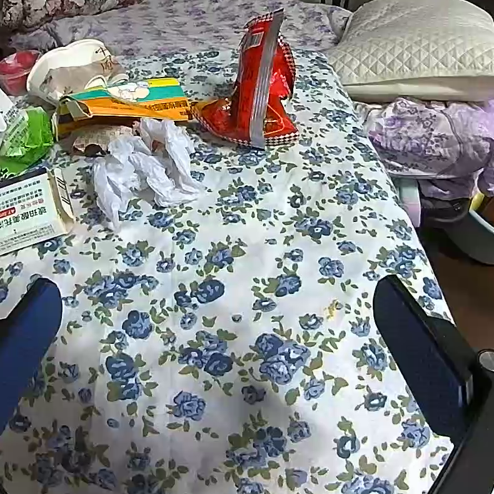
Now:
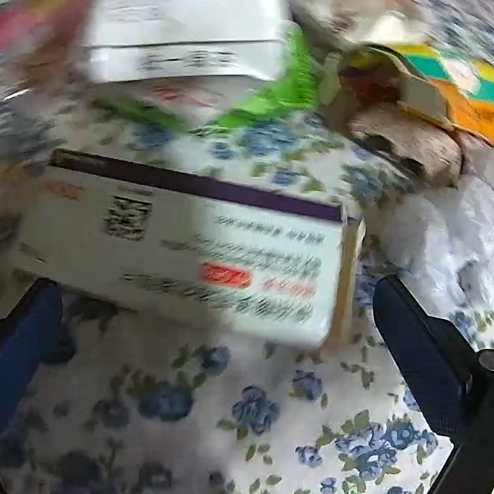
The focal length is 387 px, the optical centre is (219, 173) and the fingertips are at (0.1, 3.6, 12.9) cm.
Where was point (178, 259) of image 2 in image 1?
out of view
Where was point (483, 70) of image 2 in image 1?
[156, 82]
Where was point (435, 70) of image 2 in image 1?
[94, 95]
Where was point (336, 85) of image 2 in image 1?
[57, 127]
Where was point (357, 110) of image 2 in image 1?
[75, 136]
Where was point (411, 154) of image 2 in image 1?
[106, 145]
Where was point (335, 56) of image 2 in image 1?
[55, 113]
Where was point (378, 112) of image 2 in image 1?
[85, 132]
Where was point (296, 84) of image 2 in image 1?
[42, 136]
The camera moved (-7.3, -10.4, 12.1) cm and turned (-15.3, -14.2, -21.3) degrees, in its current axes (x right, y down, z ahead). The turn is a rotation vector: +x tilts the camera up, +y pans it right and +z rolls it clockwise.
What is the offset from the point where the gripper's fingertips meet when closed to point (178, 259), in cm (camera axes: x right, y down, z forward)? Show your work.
Match in image 1: out of view, so can't triangulate
Depth by eye ≈ 11.6 cm
Right of the camera = (x - centre x) * depth / focal length = (178 - 219) * 11.6 / 387 = -1.2 cm
Down from the camera = (y - centre y) * depth / focal length = (259 - 173) * 11.6 / 387 = 2.6 cm
From the fingertips = (right, down, depth) - fingertips = (-1.2, 2.6, 11.6) - (0.1, 3.6, 12.9) = (-1.3, -1.0, -1.3) cm
Between the fingers? maybe
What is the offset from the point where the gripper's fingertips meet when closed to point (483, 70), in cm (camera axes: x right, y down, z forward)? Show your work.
Match in image 1: (156, 82)
Lens distortion: too large to triangulate
Depth by eye ≈ 16.8 cm
Right of the camera ≈ 14.2 cm
Down from the camera ≈ -5.5 cm
From the fingertips = (right, down, depth) - fingertips = (14.2, -5.5, 16.8) - (0.1, 3.6, 12.9) = (14.1, -9.1, 3.9) cm
Between the fingers? no
